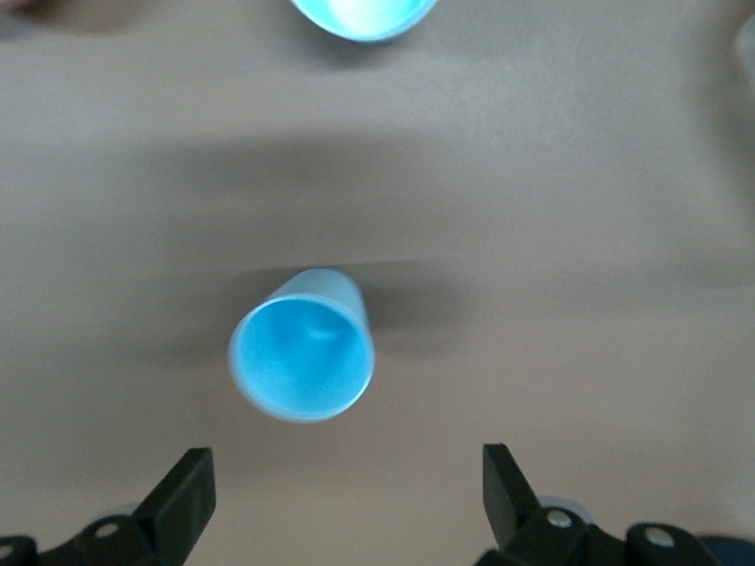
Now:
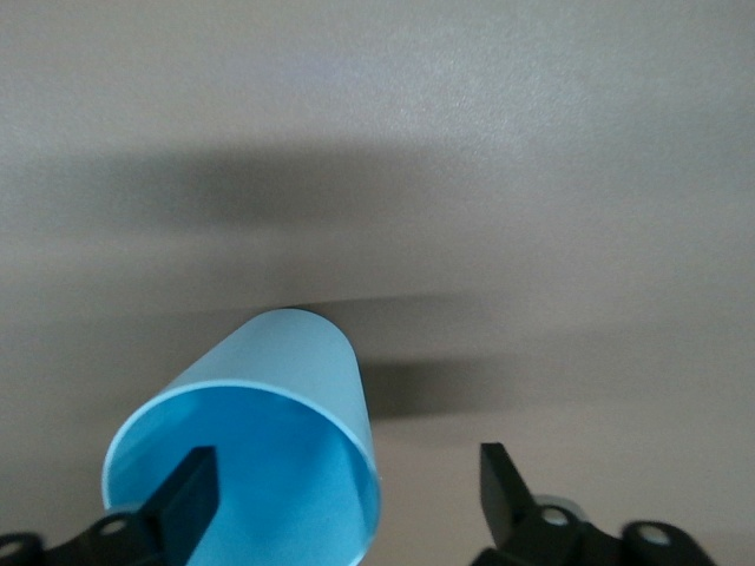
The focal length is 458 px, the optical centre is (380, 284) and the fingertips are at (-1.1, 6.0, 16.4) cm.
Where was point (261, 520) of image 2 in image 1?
[308, 382]
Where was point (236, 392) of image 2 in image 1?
[300, 305]
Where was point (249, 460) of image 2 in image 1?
[302, 352]
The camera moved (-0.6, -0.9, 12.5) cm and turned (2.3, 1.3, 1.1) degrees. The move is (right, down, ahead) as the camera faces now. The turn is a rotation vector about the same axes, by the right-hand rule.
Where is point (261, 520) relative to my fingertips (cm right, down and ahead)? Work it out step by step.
In image 1: (308, 382)
Lens distortion: small
Corrected for the turn = (308, 382) rotated by (-2.3, -1.3, -1.1) degrees = (299, 403)
Parallax in y = 403 - 520 = -117 px
Pixels from centre = 403 - 284 = 119 px
Depth = (focal length * move down - pixels from centre * move ahead) / parallax = (458 * (-0.9) - 119 * 12.5) / (-117) = (-412.2 - 1487.5) / (-117) = -1899.7 / (-117) = 16.2 cm
Right of the camera = (x - centre x) * depth / focal length = (261 - 380) * 16.2 / 458 = -4.2 cm
Down from the camera = (y - centre y) * depth / focal length = (520 - 284) * 16.2 / 458 = 8.3 cm
From the fingertips = (right, down, depth) - fingertips = (-4.2, 8.3, 16.2) - (-1.1, 6.0, 16.4) = (-3.1, 2.3, -0.2) cm
If I closed now, would that point be between the fingertips? no
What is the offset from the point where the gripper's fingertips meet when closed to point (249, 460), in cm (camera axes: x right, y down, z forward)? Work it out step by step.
In image 1: (302, 352)
Lens distortion: small
Corrected for the turn = (302, 352) rotated by (-2.3, -1.3, -1.1) degrees = (292, 373)
Parallax in y = 373 - 460 = -87 px
Pixels from centre = 373 - 284 = 89 px
Depth = (focal length * move down - pixels from centre * move ahead) / parallax = (458 * (-0.9) - 89 * 12.5) / (-87) = (-412.2 - 1112.5) / (-87) = -1524.7 / (-87) = 17.5 cm
Right of the camera = (x - centre x) * depth / focal length = (249 - 380) * 17.5 / 458 = -5.0 cm
Down from the camera = (y - centre y) * depth / focal length = (460 - 284) * 17.5 / 458 = 6.7 cm
From the fingertips = (right, down, depth) - fingertips = (-5.0, 6.7, 17.5) - (-1.1, 6.0, 16.4) = (-3.9, 0.7, 1.1) cm
If I closed now, would that point be between the fingertips? maybe
